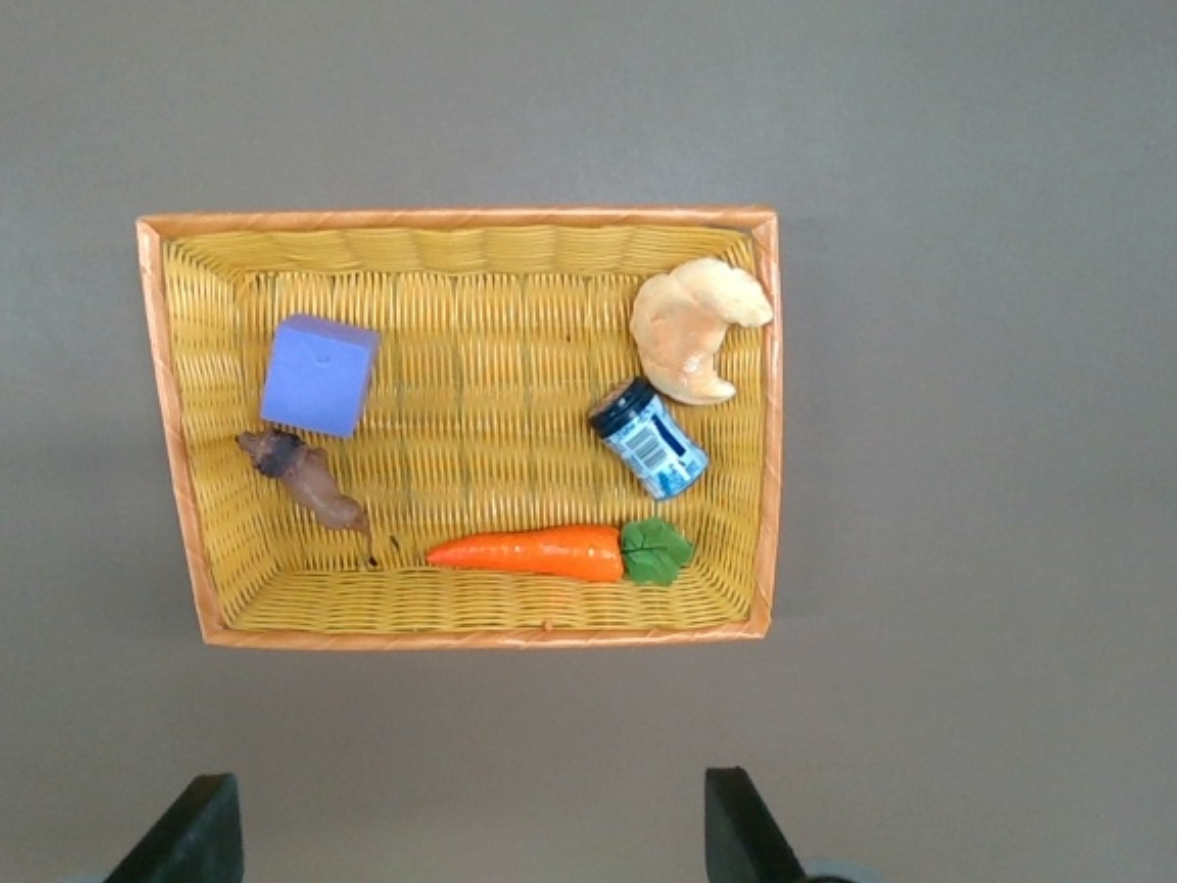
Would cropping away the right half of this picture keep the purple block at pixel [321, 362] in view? yes
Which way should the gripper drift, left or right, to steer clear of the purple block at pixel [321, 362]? right
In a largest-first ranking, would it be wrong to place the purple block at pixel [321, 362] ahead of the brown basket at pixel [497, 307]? yes
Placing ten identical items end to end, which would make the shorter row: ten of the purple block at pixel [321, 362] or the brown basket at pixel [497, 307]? the purple block
